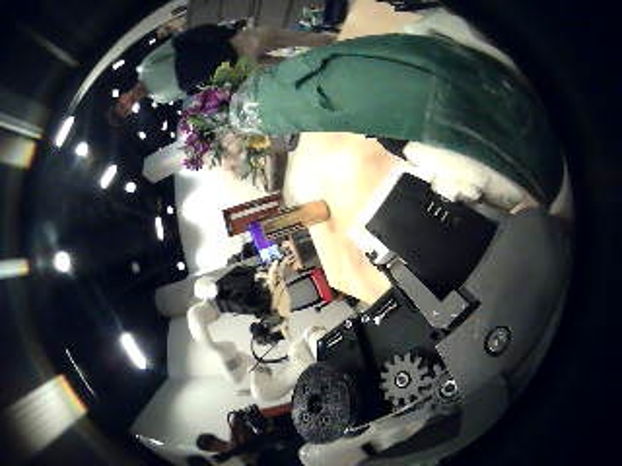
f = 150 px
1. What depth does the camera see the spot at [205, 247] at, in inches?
145.6 in
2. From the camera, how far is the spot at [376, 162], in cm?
30.3 cm
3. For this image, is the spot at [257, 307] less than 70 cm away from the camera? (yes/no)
yes
